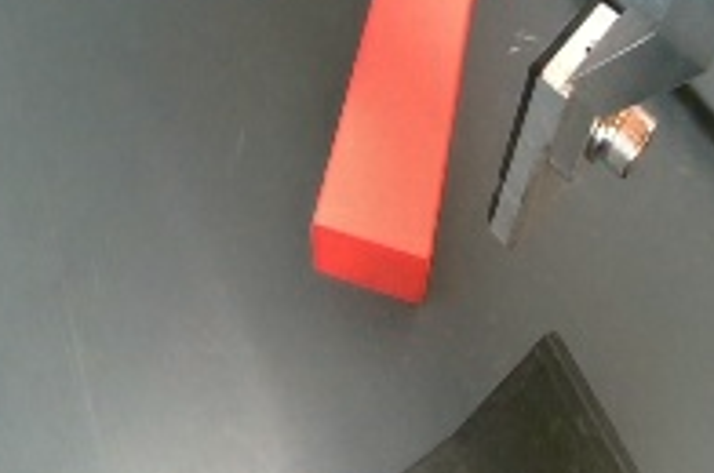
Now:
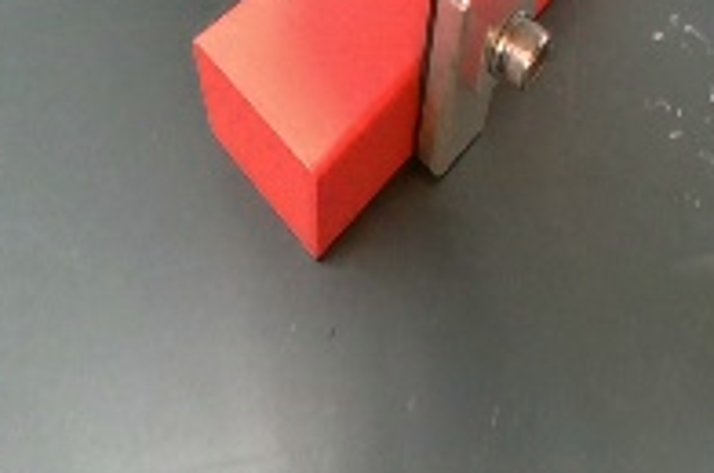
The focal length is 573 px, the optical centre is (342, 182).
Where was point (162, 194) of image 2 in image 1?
[258, 283]
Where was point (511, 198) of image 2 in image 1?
[463, 189]
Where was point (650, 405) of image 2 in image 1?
[565, 271]
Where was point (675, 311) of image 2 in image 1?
[564, 214]
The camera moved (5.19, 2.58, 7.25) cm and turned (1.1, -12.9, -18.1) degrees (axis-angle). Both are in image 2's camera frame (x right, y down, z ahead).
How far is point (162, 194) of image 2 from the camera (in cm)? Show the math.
Match in image 1: (258, 283)
Lens distortion: small, but non-square pixels can throw off triangulation
Depth by eye ≈ 13.7 cm
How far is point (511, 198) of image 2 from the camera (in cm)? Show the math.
Match in image 1: (463, 189)
Lens distortion: small
Without the rotation = (463, 189) rotated by (-1.1, 12.9, 18.1) degrees = (594, 262)
Parallax in x = 594 - 511 = 83 px
Pixels from centre = 594 - 342 = 252 px
Depth = (focal length × move right - pixels from centre × move ahead) / parallax = (573 × 5.19 - 252 × 7.25) / 83 = (2973.87 - 1827) / 83 = 1146.87 / 83 = 13.8 cm
